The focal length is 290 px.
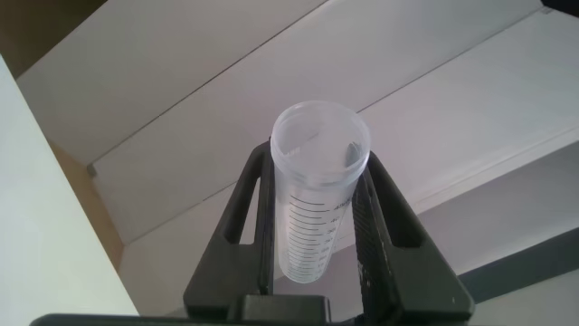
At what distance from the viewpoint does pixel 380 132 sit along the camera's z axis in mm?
954

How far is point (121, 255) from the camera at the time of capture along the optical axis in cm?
124.3

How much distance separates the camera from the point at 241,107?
3.659 ft

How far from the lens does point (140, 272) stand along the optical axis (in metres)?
1.131

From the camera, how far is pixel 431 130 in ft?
2.830

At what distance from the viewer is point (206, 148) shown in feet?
3.812

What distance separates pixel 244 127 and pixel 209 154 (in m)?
0.183

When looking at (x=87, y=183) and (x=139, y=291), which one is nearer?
(x=139, y=291)

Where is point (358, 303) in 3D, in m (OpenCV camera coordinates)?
(0.227, 0.437, 0.930)

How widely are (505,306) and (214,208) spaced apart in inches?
45.23

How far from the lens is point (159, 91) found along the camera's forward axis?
3.749ft

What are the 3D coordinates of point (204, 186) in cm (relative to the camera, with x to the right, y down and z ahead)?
(-33.5, 7.9, 117.8)

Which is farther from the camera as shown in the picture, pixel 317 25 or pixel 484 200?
pixel 317 25

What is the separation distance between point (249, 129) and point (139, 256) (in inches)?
27.00

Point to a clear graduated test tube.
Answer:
(316,208)

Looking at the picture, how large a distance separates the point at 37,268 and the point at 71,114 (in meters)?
1.063

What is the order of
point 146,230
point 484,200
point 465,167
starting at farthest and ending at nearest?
point 146,230
point 484,200
point 465,167

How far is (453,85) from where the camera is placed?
92.3 cm
